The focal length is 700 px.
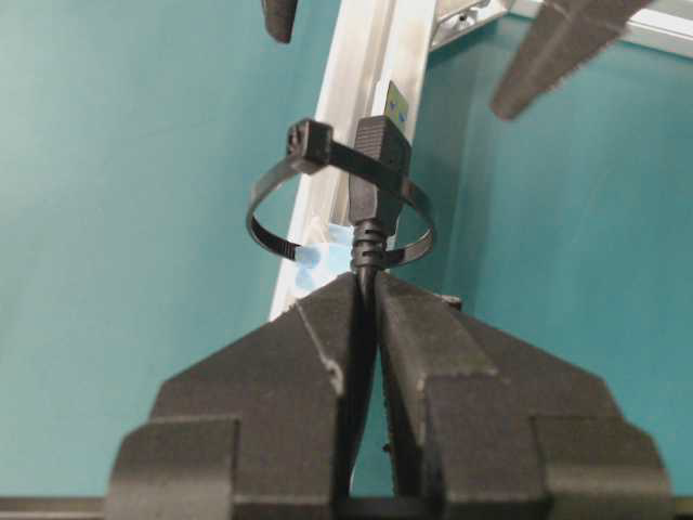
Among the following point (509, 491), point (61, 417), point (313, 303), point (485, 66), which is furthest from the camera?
point (485, 66)

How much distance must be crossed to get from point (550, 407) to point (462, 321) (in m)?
0.035

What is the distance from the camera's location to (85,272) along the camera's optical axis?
0.691 feet

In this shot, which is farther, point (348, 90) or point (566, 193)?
point (566, 193)

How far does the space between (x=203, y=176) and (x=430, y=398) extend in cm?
15.3

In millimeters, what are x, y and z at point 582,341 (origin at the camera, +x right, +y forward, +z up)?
(76, 223, -23)

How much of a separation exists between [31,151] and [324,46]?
4.07 inches

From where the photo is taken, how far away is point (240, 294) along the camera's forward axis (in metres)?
0.215

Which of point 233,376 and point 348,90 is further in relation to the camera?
point 348,90

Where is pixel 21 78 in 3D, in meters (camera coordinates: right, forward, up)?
(-0.104, 0.228, 0.062)

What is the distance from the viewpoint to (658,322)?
228 mm

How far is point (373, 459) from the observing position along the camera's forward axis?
0.204 meters

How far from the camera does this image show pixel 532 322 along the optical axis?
223 mm

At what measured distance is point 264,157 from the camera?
0.755 ft

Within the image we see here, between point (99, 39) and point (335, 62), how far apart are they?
0.084 m

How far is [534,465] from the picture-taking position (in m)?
0.078

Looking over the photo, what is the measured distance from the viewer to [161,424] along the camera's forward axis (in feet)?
0.261

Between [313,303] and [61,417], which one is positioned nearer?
[313,303]

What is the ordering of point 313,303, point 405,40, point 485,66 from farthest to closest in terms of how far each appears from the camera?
point 485,66
point 405,40
point 313,303

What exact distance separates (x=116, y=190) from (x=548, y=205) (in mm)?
141

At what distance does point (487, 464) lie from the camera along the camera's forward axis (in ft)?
0.257

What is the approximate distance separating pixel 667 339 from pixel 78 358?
182 millimetres

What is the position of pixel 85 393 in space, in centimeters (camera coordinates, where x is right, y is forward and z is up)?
(-7.3, 20.0, -3.5)
